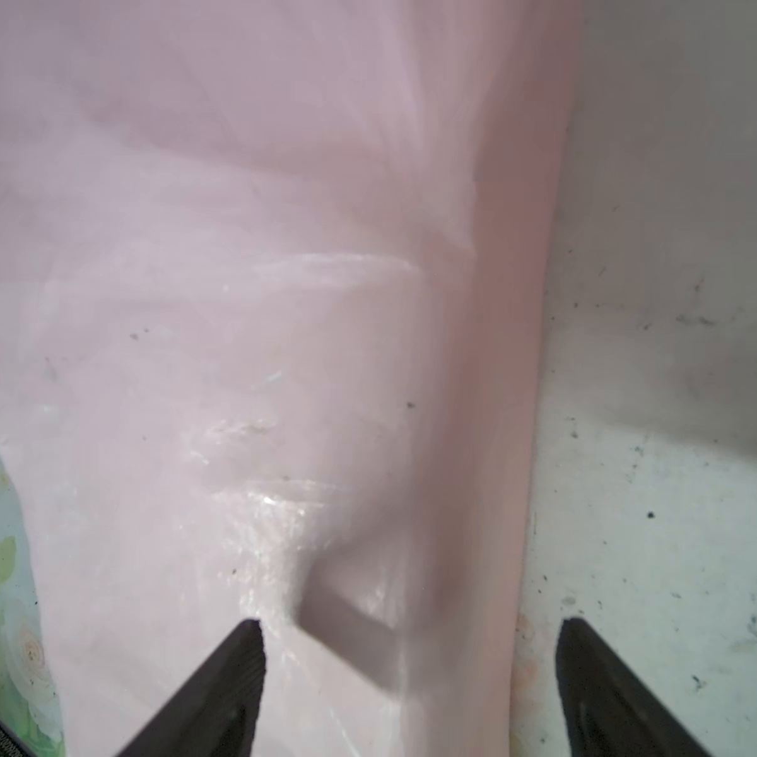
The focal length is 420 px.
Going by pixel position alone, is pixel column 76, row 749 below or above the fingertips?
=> below
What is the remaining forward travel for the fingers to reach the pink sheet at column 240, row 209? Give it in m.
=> 0.028 m
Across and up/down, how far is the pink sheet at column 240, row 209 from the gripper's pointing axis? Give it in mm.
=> 32 mm left / 82 mm up
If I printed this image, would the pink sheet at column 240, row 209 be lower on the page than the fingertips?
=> no
